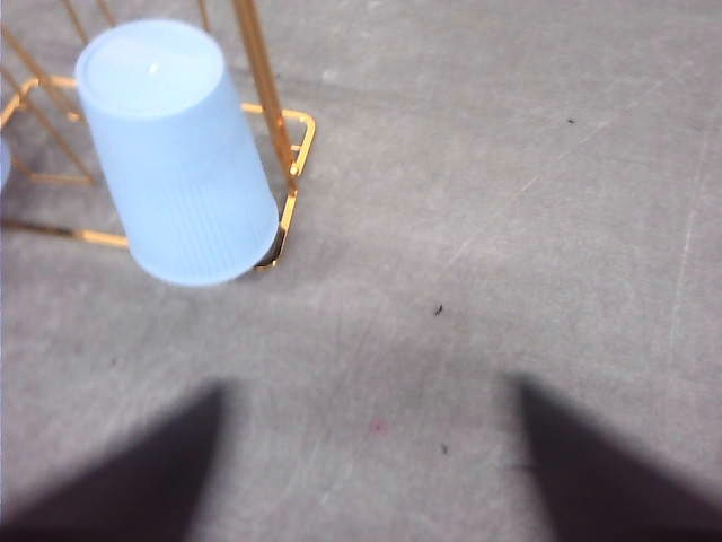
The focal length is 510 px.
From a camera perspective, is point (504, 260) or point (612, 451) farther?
point (504, 260)

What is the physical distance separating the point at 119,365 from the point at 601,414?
0.28 m

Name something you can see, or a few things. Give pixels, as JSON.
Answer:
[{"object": "rack", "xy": [295, 142]}]

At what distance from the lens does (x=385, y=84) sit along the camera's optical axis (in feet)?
1.30

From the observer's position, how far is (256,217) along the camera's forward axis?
0.865 ft

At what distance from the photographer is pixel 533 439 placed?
108mm

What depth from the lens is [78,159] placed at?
1.160 feet

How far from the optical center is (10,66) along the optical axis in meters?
0.40

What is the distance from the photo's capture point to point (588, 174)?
14.00 inches

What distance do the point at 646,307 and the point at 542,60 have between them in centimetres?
21.3

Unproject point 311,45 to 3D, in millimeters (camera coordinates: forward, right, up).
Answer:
(414, -48, 181)

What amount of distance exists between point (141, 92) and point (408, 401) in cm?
20.1

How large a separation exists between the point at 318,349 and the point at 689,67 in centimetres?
36.3

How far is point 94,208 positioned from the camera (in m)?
0.34

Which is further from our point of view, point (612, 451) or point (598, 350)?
point (598, 350)

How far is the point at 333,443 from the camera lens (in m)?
0.09

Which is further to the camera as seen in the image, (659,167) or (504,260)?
(659,167)

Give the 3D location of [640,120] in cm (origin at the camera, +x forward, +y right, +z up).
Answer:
(37.7, 19.8, 11.0)
